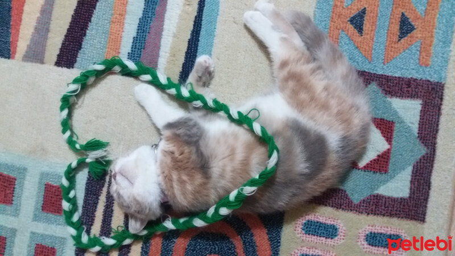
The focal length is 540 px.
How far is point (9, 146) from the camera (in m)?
0.69
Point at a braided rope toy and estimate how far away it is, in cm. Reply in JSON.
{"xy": [104, 161], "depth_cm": 69.0}
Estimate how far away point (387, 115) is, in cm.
68.9
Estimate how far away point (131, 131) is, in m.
0.69
